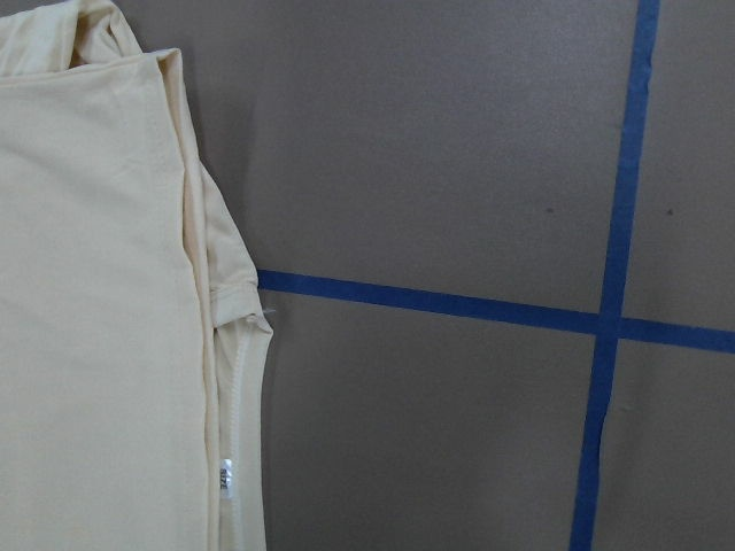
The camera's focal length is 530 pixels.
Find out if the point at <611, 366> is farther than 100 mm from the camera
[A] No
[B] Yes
B
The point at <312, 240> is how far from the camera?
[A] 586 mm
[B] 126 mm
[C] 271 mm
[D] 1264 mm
C
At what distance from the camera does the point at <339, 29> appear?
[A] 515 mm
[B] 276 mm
B
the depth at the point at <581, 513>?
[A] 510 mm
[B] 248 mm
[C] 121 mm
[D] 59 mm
B
